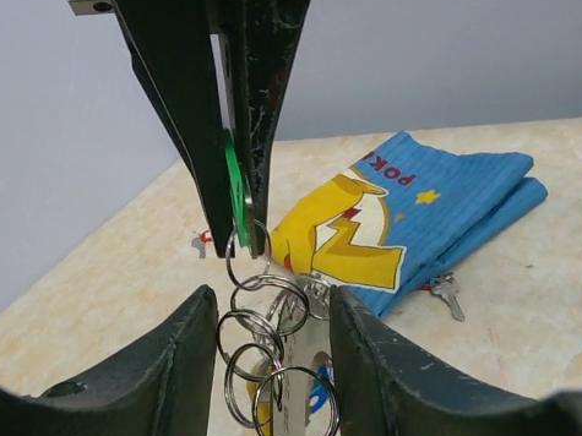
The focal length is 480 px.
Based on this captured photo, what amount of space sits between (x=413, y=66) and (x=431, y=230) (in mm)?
367

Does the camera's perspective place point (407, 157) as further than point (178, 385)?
Yes

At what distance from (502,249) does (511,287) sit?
52mm

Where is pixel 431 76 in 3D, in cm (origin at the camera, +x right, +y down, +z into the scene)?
(20.8, -20.9, 72.4)

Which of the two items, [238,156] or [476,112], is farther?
[476,112]

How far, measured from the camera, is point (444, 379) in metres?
0.081

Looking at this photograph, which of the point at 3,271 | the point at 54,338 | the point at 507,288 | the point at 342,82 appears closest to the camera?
the point at 507,288

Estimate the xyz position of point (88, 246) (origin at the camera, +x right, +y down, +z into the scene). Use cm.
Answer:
(-30.7, 4.4, 71.2)

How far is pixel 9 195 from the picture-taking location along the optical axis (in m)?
0.639

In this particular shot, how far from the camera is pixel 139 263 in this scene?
0.624m

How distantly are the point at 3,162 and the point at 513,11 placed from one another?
702 mm

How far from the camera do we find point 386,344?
100 mm

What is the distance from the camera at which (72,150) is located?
0.720 meters

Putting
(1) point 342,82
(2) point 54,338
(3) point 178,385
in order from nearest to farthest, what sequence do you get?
(3) point 178,385, (2) point 54,338, (1) point 342,82

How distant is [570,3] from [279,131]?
0.482 metres

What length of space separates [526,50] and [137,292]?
591 millimetres

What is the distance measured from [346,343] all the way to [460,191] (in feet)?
1.337

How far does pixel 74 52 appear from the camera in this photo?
2.356ft

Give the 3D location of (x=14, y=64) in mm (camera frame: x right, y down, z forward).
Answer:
(-378, -210, 641)

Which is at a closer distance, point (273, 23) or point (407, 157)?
point (273, 23)

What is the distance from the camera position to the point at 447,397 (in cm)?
7.1

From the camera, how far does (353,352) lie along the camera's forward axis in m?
0.107

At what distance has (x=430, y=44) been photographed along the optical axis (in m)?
0.700
